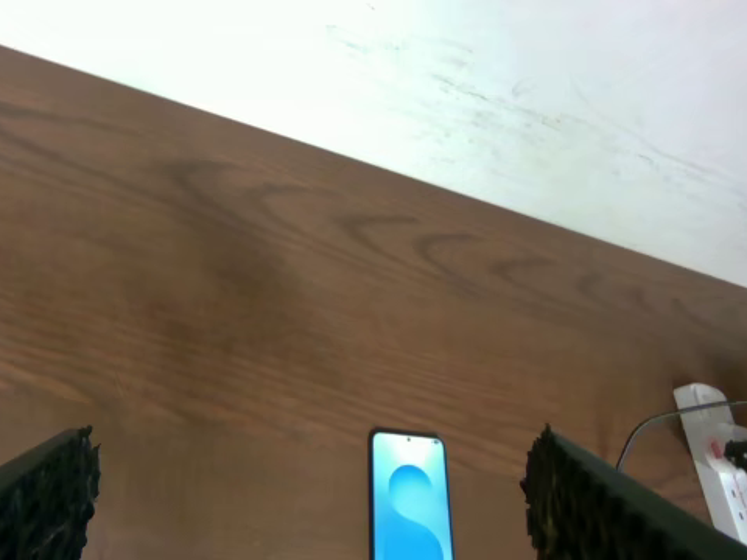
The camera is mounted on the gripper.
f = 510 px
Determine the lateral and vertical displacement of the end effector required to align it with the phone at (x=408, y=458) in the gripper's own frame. 8.3 cm right; 27.3 cm down
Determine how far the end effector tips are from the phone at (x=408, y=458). 39.3 cm
